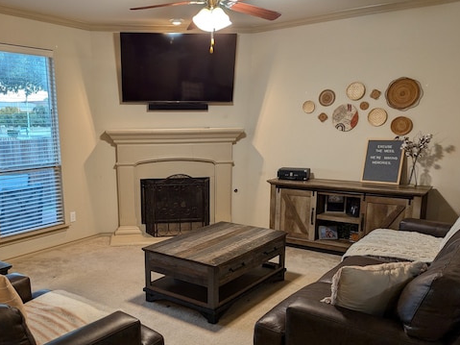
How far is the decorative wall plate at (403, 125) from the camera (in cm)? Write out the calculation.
Endpoints: (390, 126), (413, 126)
True size ≈ 24.8 cm
Size in pixels = 413 - 390 = 23 px
Focal length ≈ 420 px
Depth = focal length * true size / size in pixels = 420 * 24.8 / 23 = 452.9 cm
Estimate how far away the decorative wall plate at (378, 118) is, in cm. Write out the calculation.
Endpoints: (367, 117), (387, 117)
True size ≈ 22.8 cm
Size in pixels = 387 - 367 = 20 px
Depth = focal length * true size / size in pixels = 420 * 22.8 / 20 = 478.8 cm
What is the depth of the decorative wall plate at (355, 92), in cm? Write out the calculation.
Endpoints: (345, 91), (365, 91)
True size ≈ 22.7 cm
Size in pixels = 365 - 345 = 20 px
Depth = focal length * true size / size in pixels = 420 * 22.7 / 20 = 476.7 cm
